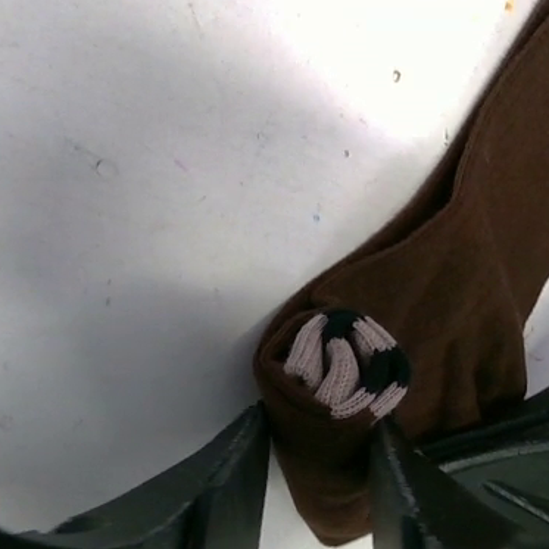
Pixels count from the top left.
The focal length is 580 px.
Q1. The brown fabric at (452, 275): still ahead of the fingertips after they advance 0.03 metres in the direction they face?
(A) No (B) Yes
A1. B

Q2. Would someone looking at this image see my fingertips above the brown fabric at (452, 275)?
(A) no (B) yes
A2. A

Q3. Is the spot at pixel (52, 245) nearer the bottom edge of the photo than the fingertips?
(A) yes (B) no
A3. B

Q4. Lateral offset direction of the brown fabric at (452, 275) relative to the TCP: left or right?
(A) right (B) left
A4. A

